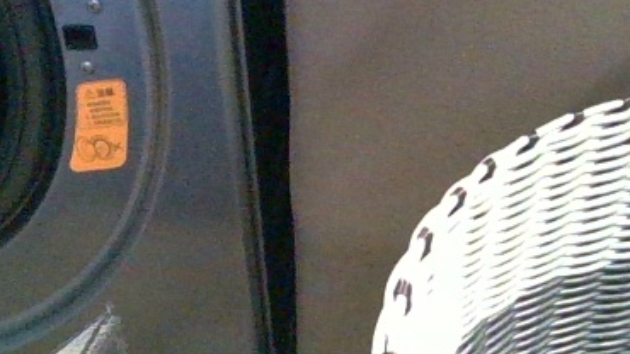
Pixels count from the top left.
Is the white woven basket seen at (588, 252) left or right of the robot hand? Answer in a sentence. Compared with the jaws, the white woven basket seen at (588, 252) is off to the right.
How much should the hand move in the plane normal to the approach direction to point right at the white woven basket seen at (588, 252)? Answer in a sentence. In the gripper's frame, pointing the fingers straight at the white woven basket seen at (588, 252) calls for a shift of 15.1 cm to the right and 18.5 cm down.
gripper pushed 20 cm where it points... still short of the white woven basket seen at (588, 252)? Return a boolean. True
